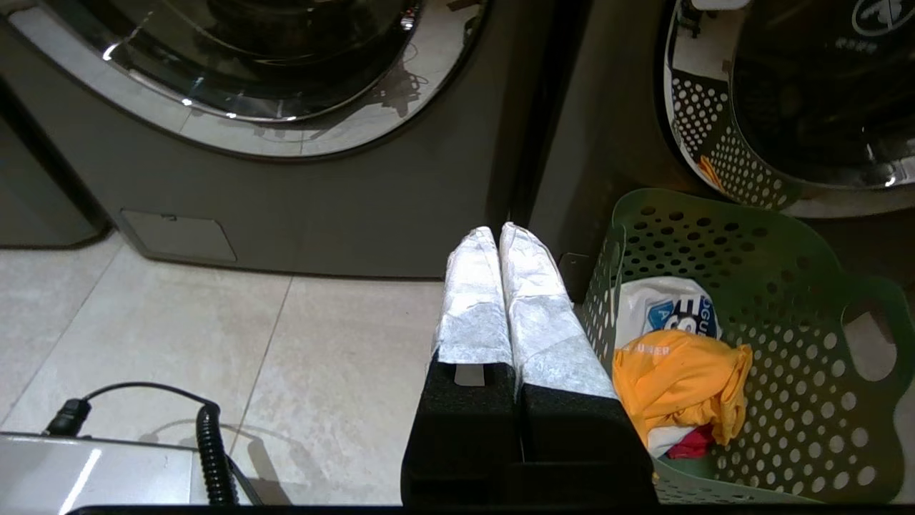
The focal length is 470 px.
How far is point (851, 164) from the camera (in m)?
0.591
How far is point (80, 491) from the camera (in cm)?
40.6
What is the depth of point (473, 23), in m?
0.495
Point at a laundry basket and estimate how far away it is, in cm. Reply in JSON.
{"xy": [815, 451], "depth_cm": 54.4}
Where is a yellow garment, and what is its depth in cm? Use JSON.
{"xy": [681, 370], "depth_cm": 63.8}
